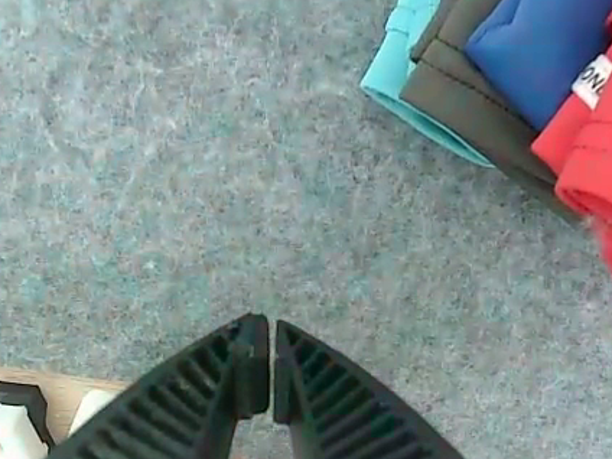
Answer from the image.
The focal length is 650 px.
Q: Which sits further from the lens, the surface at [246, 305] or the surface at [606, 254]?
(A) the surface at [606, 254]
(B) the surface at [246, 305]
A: B
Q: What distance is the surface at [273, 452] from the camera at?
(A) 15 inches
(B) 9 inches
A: B
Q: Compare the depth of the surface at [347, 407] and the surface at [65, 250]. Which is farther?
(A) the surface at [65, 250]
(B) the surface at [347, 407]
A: A
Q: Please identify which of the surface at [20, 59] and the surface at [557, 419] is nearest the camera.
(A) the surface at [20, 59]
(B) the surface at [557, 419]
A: A
